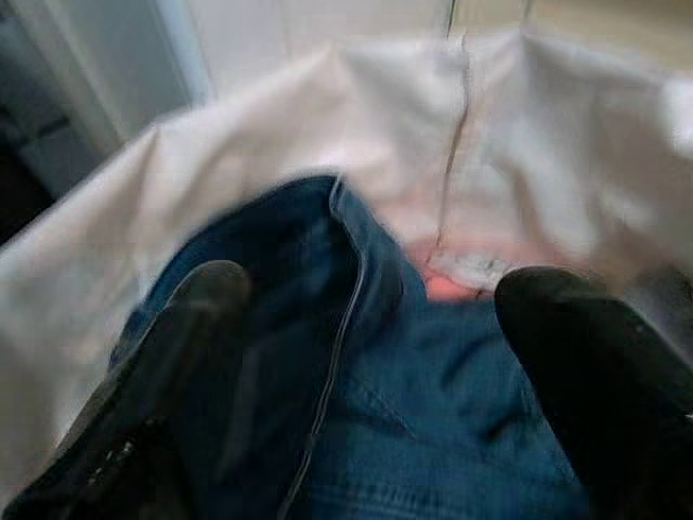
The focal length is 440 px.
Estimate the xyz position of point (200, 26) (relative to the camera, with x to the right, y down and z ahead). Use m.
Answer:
(-0.070, -0.109, 0.209)

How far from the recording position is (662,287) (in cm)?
25.0

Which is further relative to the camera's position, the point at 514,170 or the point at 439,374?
the point at 514,170

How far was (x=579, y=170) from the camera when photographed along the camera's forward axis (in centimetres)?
26.3

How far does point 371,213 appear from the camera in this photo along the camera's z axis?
0.774 ft

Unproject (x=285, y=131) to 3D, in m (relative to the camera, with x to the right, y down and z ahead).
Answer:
(-0.035, -0.071, 0.253)

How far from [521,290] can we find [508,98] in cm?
19.8

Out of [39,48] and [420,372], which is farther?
[39,48]

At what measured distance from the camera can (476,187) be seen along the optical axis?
0.312m

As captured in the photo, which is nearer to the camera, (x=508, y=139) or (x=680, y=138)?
(x=680, y=138)

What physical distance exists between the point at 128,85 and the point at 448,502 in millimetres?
295

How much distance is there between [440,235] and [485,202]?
0.145ft

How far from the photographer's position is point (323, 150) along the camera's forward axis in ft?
0.890

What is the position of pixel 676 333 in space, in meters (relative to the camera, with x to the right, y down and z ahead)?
(0.180, 0.043, 0.237)

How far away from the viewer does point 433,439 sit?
0.647 ft

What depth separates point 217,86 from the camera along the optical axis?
232 millimetres

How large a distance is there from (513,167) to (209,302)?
0.852ft

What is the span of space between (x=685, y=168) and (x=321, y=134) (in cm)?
19.0

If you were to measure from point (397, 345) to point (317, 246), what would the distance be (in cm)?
6.8

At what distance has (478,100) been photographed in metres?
0.252

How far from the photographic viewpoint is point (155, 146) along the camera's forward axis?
0.211 meters
